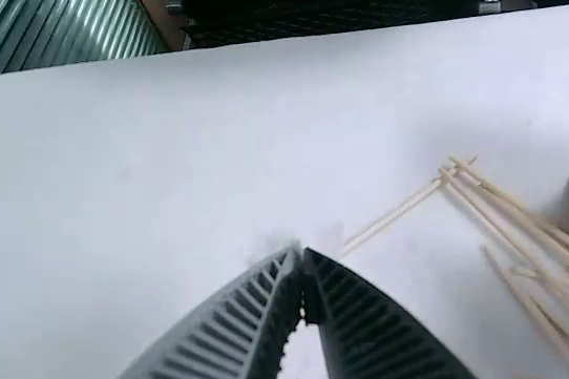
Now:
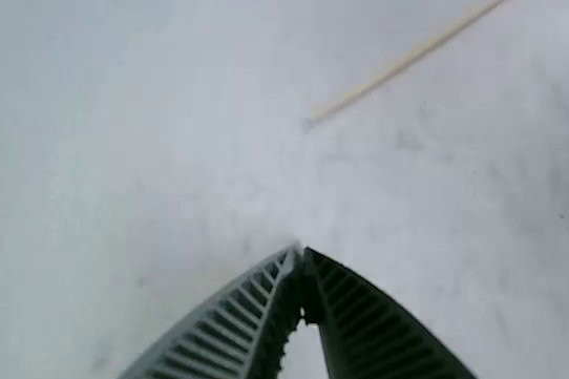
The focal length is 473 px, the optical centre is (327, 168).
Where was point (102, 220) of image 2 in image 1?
[113, 371]
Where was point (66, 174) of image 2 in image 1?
[80, 329]
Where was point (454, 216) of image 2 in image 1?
hidden
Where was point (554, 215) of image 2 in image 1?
hidden
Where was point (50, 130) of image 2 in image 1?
[64, 289]
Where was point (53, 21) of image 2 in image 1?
[62, 188]
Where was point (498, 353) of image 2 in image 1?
out of view
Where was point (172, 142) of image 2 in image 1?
[170, 304]
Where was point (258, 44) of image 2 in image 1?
[237, 224]
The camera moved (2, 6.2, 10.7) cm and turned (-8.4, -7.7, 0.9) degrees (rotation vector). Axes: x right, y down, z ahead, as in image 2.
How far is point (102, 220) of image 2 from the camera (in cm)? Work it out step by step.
Same point in image 1: (113, 371)
Lens distortion: small
With the camera's turn undone = (113, 371) rotated by (8.4, 7.7, -0.9) degrees = (196, 288)
Disparity in x = 196 - 102 = 94 px
Pixels from centre = 196 - 327 = -131 px
Depth = (focal length · move right - pixels from centre · move ahead) / disparity = (473 · 2 - (-131) · 10.7) / 94 = (946 - (-1401.7)) / 94 = 2347.7 / 94 = 25.0 cm
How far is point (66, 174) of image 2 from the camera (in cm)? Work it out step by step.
Same point in image 1: (80, 329)
Lens distortion: small
With the camera's turn undone = (80, 329) rotated by (8.4, 7.7, -0.9) degrees = (165, 251)
Disparity in x = 165 - 66 = 99 px
Pixels from centre = 165 - 327 = -162 px
Depth = (focal length · move right - pixels from centre · move ahead) / disparity = (473 · 2 - (-162) · 10.7) / 99 = (946 - (-1733.4)) / 99 = 2679.4 / 99 = 27.1 cm
